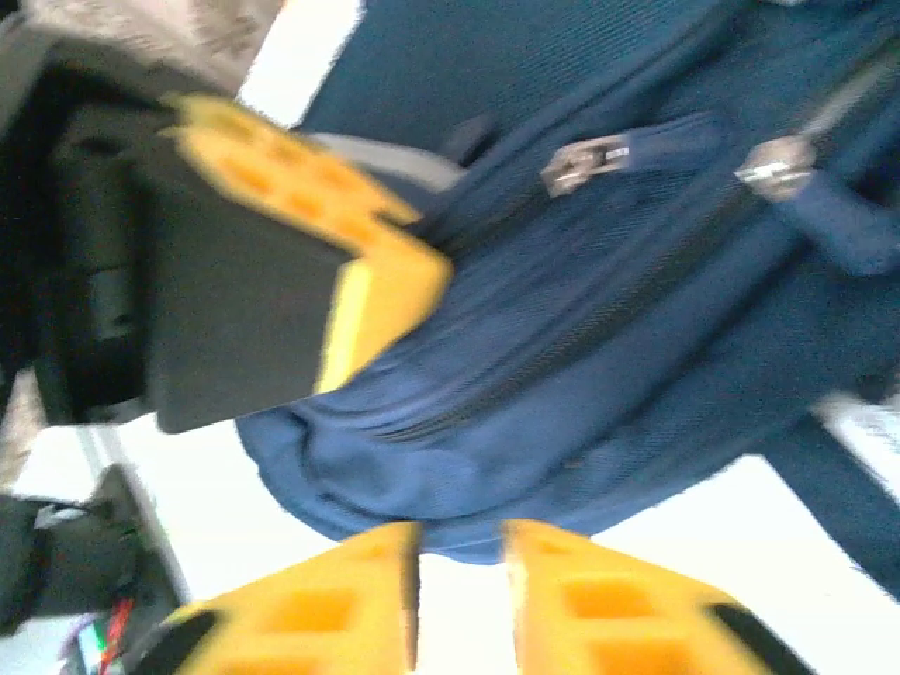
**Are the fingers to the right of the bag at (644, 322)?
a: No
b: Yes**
a: No

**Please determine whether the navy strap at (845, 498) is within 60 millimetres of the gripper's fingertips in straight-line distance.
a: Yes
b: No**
b: No

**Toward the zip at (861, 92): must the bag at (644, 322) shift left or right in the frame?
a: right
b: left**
a: right

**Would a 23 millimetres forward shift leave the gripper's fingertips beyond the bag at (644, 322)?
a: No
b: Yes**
a: No

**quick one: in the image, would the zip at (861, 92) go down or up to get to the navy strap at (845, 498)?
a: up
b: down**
b: down

